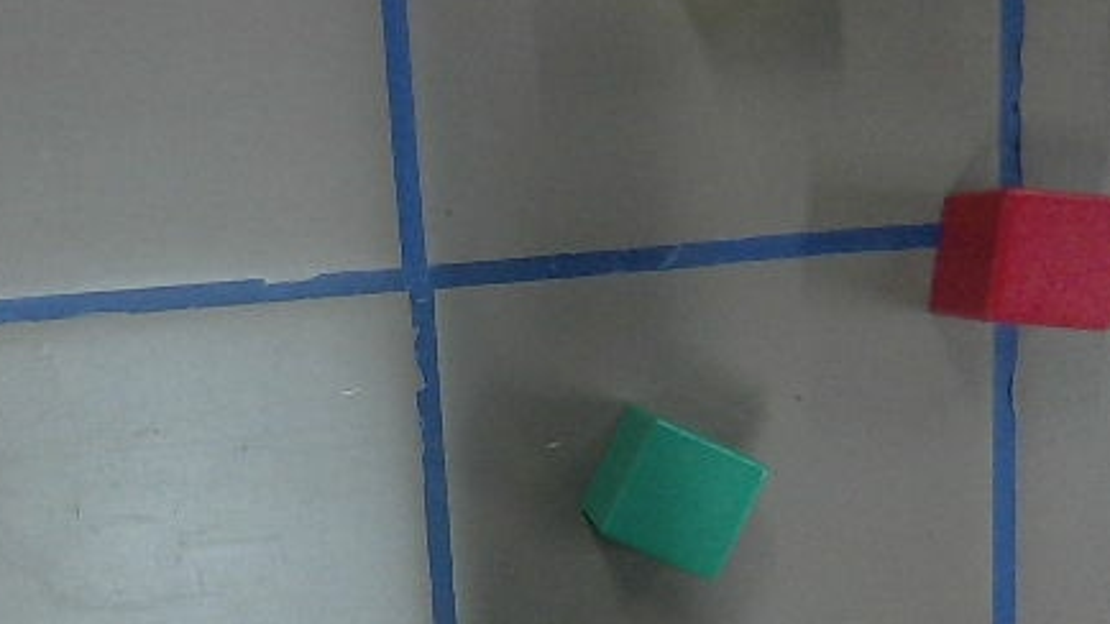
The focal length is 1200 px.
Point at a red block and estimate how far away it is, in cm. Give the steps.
Location: (1026, 257)
Edge pixels: (1025, 324), (1039, 192)
Span in the image = √((1039 − 1025)² + (324 − 192)²) = 133 px
Real span ≈ 4.8 cm
Depth = focal length × real span ÷ span in the image = 1200 × 4.8 ÷ 133 = 43.3 cm
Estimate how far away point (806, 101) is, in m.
0.47
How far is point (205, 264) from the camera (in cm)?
48.2
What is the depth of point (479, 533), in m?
0.50
